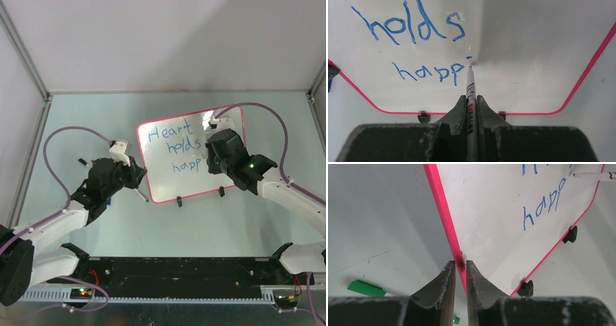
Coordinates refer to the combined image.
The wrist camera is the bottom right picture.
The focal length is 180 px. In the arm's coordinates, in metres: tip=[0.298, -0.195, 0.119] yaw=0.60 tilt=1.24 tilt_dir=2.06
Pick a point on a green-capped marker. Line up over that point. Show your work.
Green-capped marker: pixel (368, 288)
Going straight down, the gripper lands at: (434, 284)
Gap right in the picture ≈ -0.087 m
Gap up in the picture ≈ -0.008 m
Picture right, in the arm's axes = (cos(yaw), sin(yaw)) = (cos(0.60), sin(0.60)) = (0.825, 0.565)
Picture up, in the arm's axes = (-sin(yaw), cos(yaw)) = (-0.565, 0.825)
Move = gap right × picture right + gap up × picture up = -0.087 × (0.825, 0.565) + (-0.008) × (-0.565, 0.825) = (-0.067, -0.056) m
Goal = tip + move = (0.298, -0.195) + (-0.067, -0.056) = (0.231, -0.251) m
Distance to move = √((-0.067)² + (-0.056)²) = 0.087 m
Already lined up (within 0.02 m)? 0.087 ≥ 0.02, so no
